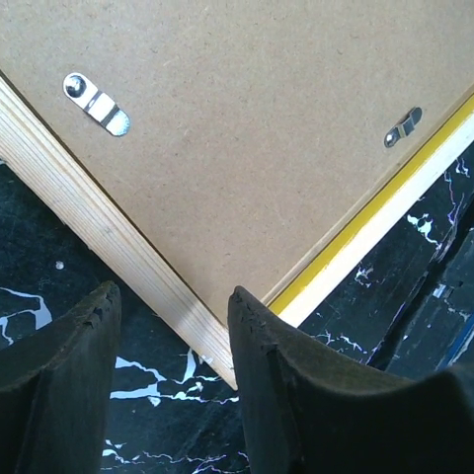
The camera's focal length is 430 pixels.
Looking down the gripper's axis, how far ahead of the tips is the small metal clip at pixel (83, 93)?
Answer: 0.036 metres
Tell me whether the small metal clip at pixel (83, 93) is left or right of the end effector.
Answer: left
